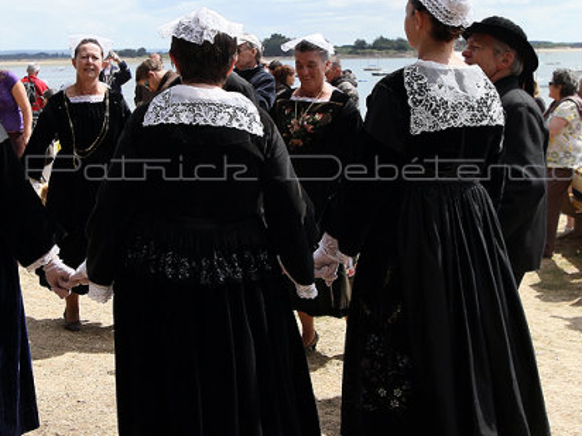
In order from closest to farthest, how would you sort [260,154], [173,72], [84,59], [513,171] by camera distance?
[260,154] < [513,171] < [84,59] < [173,72]

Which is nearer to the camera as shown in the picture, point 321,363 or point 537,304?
point 321,363

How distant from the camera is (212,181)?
2.95 metres

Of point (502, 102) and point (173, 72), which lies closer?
point (502, 102)

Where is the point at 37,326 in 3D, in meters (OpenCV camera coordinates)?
(-1.79, 0.77, 6.22)

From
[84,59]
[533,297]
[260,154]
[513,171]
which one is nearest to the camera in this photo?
[260,154]

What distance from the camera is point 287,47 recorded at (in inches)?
205

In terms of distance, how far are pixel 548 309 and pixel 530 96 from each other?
12.8ft

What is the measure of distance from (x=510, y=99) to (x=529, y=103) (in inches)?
3.2

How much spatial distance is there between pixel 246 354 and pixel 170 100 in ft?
2.93

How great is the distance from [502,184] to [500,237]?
0.28m

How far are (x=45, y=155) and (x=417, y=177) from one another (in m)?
3.12

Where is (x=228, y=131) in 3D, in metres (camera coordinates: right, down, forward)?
(-0.21, -0.29, 2.94)

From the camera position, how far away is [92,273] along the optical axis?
3067 mm

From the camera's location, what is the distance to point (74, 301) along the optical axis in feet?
20.2

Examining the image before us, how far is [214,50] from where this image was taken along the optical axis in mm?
2981

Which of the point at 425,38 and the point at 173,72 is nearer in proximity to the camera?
the point at 425,38

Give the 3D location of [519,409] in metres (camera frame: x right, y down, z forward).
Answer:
(0.82, 0.69, 3.29)

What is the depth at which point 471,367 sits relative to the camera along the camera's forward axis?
10.6 ft

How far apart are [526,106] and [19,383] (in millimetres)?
2313

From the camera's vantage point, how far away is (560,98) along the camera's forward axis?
862 cm

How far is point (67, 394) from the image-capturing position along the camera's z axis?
4790 millimetres

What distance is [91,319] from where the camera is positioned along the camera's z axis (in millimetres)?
6467
